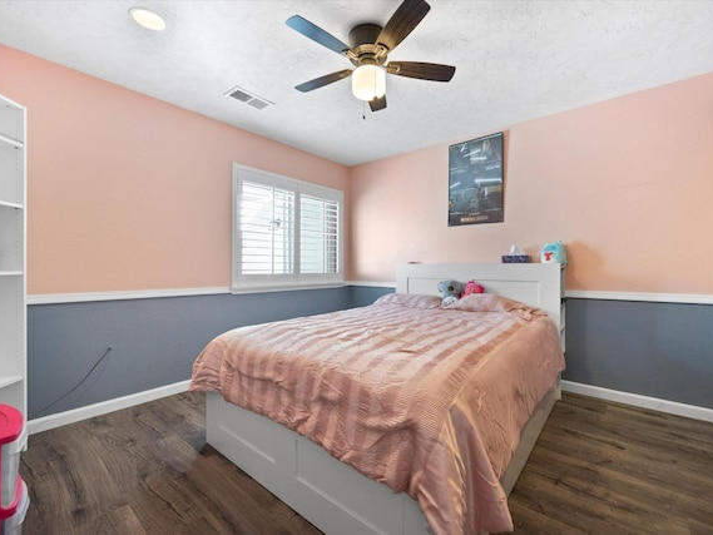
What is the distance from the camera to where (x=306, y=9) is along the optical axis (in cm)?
178

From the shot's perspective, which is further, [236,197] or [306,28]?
[236,197]

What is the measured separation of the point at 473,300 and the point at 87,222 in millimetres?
3202

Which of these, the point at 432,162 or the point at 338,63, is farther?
the point at 432,162

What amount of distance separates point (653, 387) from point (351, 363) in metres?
2.64

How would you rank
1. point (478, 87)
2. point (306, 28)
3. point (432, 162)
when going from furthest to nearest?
1. point (432, 162)
2. point (478, 87)
3. point (306, 28)

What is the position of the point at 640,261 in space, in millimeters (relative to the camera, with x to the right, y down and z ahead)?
(2323, -53, 2519)

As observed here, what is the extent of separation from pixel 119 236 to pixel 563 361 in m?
3.70

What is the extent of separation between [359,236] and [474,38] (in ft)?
9.43

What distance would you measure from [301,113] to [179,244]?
1651 millimetres

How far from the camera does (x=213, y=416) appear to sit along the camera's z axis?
79.4 inches

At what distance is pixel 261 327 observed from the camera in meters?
2.15

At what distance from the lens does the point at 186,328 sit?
299cm

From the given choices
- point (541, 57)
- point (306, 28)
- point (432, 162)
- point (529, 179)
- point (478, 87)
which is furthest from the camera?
point (432, 162)

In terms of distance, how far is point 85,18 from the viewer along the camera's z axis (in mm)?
1913

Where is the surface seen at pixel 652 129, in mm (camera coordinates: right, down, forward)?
(2370, -1103, 2468)

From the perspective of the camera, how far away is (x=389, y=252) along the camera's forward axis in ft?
13.8

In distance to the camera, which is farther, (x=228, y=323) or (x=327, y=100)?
(x=228, y=323)

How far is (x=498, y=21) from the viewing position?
183 centimetres

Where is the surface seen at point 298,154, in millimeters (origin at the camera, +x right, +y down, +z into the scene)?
(-700, -1395, 3970)

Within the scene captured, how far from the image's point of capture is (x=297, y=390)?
149cm

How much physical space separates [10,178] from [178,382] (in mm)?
1896

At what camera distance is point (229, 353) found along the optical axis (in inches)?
74.3
